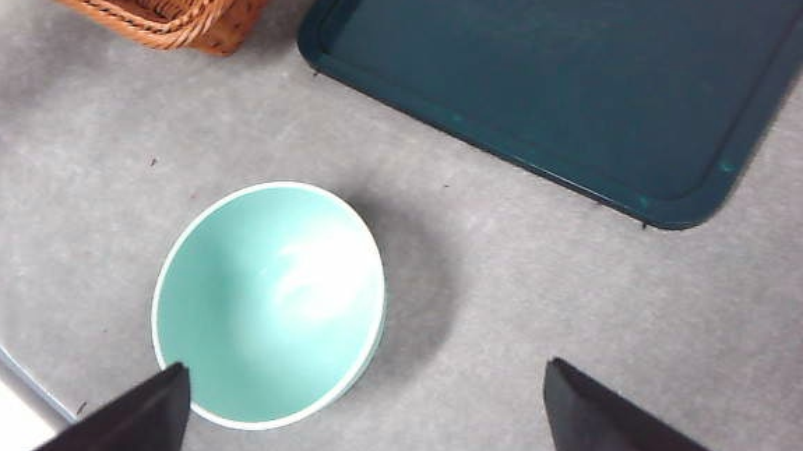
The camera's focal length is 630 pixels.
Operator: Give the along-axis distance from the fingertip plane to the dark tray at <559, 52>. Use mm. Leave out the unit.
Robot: 262
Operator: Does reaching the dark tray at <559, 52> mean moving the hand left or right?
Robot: right
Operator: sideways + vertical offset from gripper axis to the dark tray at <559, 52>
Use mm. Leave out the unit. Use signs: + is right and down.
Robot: (107, -37)
